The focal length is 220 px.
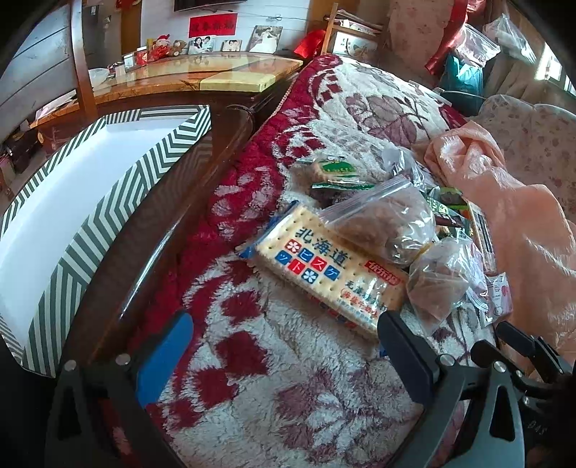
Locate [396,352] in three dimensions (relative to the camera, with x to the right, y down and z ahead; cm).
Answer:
(5.0, 4.6, 8.2)

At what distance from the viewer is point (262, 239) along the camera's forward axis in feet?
0.479

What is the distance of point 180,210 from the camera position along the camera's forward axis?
0.565 ft

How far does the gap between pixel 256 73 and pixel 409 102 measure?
41.5 cm

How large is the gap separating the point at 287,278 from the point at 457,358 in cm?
17.0

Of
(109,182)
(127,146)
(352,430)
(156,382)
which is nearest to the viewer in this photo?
(156,382)

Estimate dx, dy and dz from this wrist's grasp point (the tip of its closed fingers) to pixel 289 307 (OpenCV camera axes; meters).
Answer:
(0.004, 0.005, 0.013)

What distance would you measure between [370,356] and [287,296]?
0.072 meters

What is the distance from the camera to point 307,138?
0.940ft

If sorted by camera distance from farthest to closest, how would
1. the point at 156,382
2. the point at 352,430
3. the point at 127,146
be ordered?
the point at 127,146 → the point at 352,430 → the point at 156,382

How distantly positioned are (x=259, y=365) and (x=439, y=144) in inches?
18.85

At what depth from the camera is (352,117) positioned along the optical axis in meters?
0.384

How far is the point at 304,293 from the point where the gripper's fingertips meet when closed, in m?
0.024

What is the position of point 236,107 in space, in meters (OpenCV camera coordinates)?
(-0.125, -0.365, 0.481)

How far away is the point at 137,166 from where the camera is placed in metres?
0.142

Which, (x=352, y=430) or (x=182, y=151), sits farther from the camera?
(x=182, y=151)

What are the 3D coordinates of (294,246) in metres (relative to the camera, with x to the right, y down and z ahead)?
(0.006, -0.001, 0.146)

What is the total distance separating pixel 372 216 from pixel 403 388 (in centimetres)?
12.3

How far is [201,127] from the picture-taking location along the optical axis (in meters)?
0.229

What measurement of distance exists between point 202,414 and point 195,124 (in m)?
0.271

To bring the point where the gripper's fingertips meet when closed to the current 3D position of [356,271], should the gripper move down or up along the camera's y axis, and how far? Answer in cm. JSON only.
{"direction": "up", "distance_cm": 1.9}

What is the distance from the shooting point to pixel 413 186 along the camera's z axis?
0.513 ft

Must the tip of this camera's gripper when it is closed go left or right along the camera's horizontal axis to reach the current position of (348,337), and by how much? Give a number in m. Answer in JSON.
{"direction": "right", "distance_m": 0.043}

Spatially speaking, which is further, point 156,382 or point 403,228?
point 403,228

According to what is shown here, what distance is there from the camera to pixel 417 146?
1.256ft

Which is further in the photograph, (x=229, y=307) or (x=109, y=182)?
(x=109, y=182)

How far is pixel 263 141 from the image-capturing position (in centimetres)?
27.9
